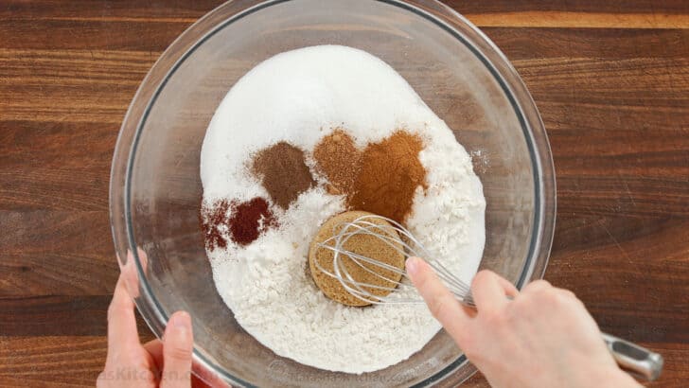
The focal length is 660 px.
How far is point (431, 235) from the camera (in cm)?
41.8
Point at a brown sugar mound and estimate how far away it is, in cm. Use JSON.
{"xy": [352, 267], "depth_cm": 43.6}
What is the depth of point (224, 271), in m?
0.421
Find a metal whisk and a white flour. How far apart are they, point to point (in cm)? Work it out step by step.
Metal whisk: pixel (454, 283), depth: about 40.5 cm
White flour: pixel (283, 250), depth: about 41.6 cm
Difference in the image plane: about 10.8 cm
Depth difference = 41.6 - 40.5 = 1.1 cm
Straight-line distance = sqrt(difference in the image plane^2 + depth difference^2) = sqrt(10.8^2 + 1.1^2) = 10.9 cm
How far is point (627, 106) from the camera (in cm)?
44.7
